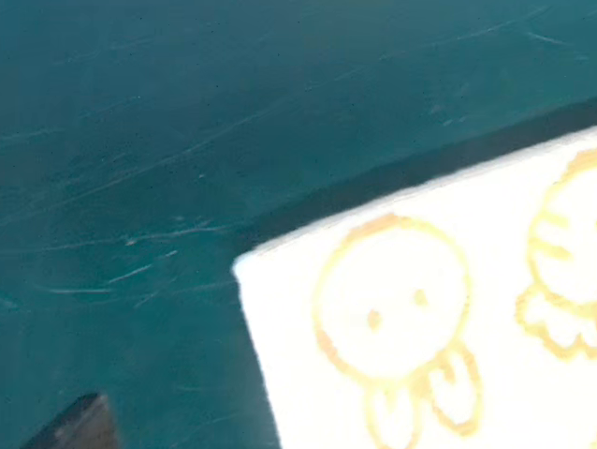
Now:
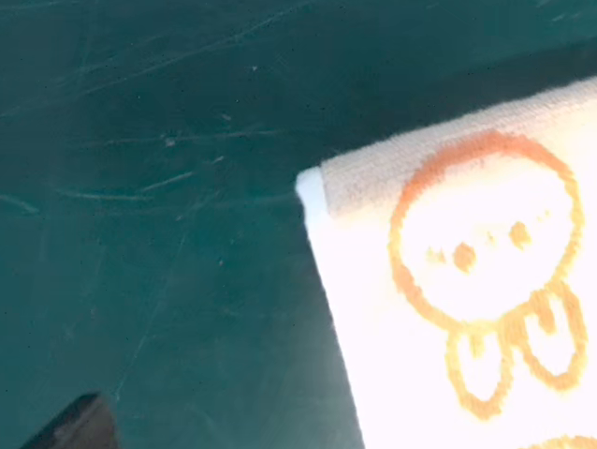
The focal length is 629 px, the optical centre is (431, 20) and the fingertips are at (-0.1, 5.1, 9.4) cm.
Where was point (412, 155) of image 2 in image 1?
[328, 235]
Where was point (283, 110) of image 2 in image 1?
[225, 209]
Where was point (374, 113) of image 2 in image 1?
[298, 206]
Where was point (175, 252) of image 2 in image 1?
[133, 336]
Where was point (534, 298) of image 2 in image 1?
[438, 356]
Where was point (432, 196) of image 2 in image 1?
[346, 270]
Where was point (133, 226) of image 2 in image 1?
[98, 315]
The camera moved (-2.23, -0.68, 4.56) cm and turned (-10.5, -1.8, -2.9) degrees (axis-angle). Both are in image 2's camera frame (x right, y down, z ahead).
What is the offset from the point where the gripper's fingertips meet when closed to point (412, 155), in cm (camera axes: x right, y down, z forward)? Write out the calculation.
Same point in image 1: (328, 235)
Lens distortion: small
With the camera's turn undone = (328, 235) rotated by (10.5, 1.8, 2.9) degrees = (345, 107)
Parallax in x = 345 - 412 = -67 px
Pixels from centre = 345 - 431 = -86 px
Depth = (focal length * move right - pixels from centre * move ahead) / parallax = (629 * (-2.23) - (-86) * 4.56) / (-67) = (-1402.67 - (-392.16)) / (-67) = -1010.51 / (-67) = 15.1 cm
Right of the camera: about -0.5 cm
Down from the camera: about 3.0 cm
From the fingertips = (right, down, depth) - fingertips = (-0.5, 3.0, 15.1) - (-0.1, 5.1, 9.4) = (-0.4, -2.1, 5.7) cm
Between the fingers? no
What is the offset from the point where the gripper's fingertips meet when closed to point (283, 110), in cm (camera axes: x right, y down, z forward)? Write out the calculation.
Same point in image 1: (225, 209)
Lens distortion: small
With the camera's turn undone = (225, 209) rotated by (10.5, 1.8, 2.9) degrees = (247, 78)
Parallax in x = 247 - 283 = -36 px
Pixels from centre = 247 - 431 = -184 px
Depth = (focal length * move right - pixels from centre * move ahead) / parallax = (629 * (-2.23) - (-184) * 4.56) / (-36) = (-1402.67 - (-839.04)) / (-36) = -563.63 / (-36) = 15.7 cm
Right of the camera: about -3.6 cm
Down from the camera: about 2.1 cm
From the fingertips = (right, down, depth) - fingertips = (-3.6, 2.1, 15.7) - (-0.1, 5.1, 9.4) = (-3.5, -3.0, 6.3) cm
Between the fingers? no
